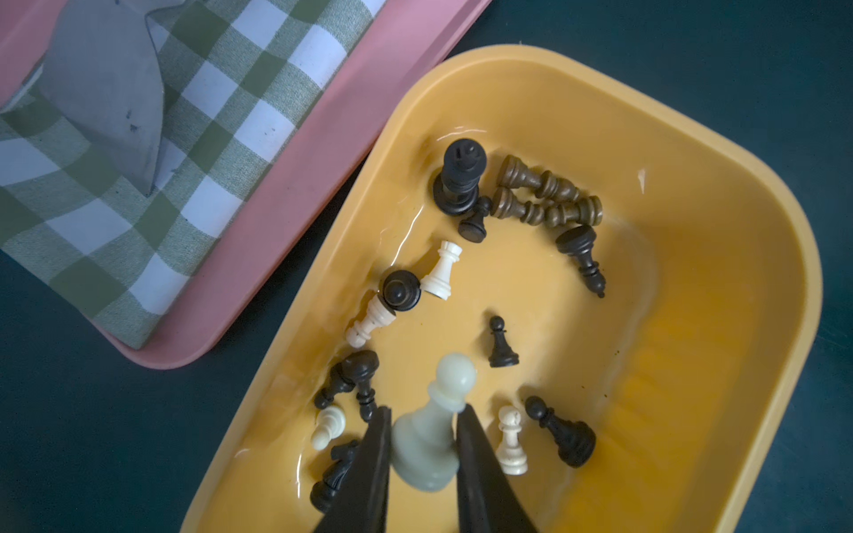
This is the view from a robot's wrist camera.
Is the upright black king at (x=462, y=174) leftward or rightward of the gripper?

right

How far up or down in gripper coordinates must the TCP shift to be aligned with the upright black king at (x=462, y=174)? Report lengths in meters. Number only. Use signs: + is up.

0.062

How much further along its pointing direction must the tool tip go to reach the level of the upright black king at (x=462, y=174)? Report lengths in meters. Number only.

0.061

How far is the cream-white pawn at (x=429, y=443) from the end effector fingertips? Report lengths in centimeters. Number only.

1.2

